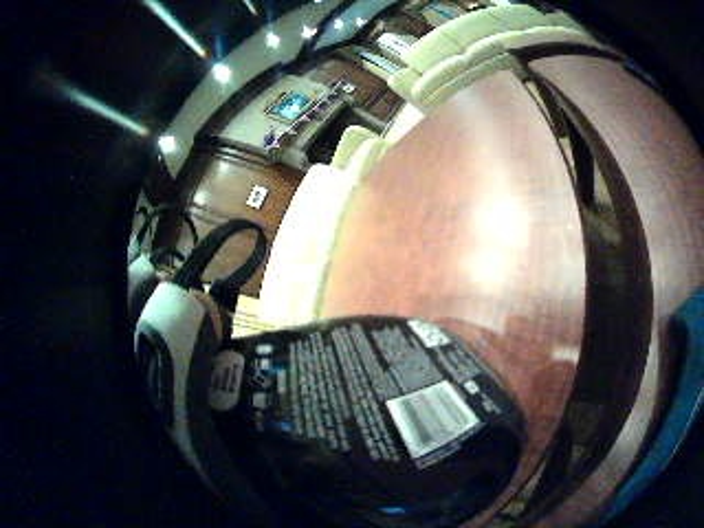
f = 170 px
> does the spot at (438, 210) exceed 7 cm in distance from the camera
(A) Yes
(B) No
A
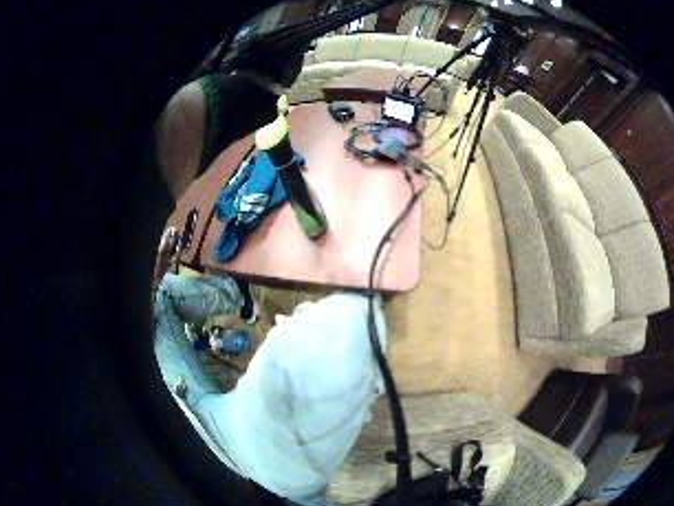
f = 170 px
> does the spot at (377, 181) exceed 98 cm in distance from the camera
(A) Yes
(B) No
B
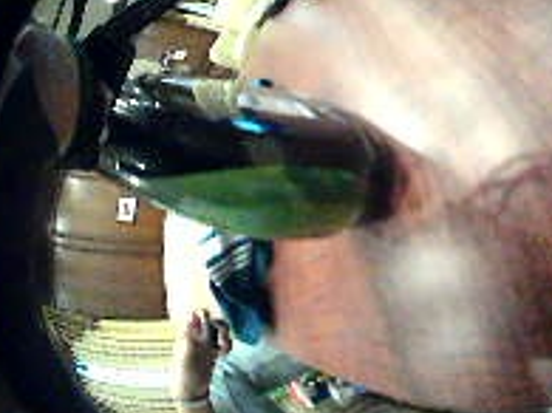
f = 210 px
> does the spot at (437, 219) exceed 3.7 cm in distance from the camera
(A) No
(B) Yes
B
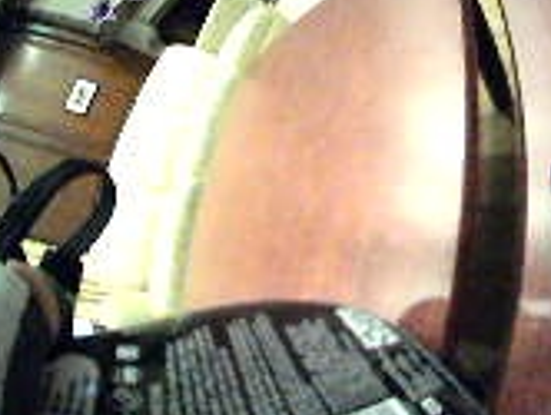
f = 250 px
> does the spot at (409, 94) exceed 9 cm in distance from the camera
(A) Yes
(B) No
A
